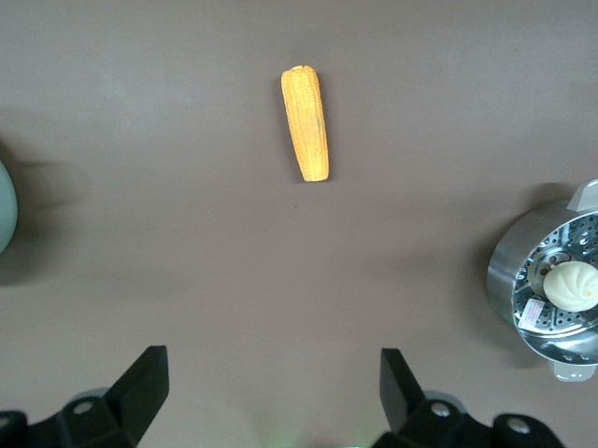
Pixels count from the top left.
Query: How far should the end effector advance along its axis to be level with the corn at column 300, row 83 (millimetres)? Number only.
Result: 329
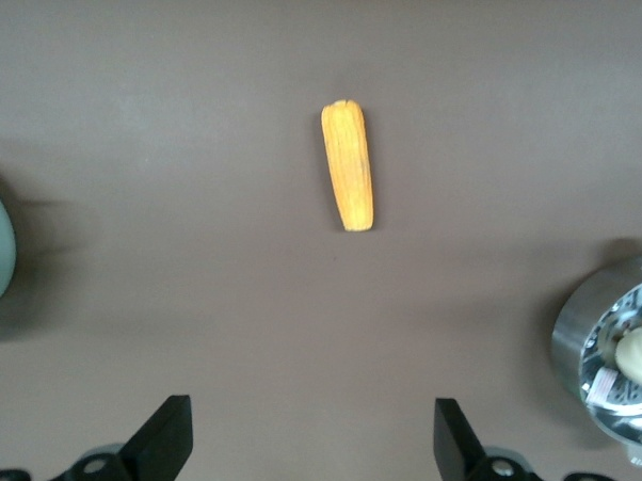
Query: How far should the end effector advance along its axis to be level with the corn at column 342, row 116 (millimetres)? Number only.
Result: 333
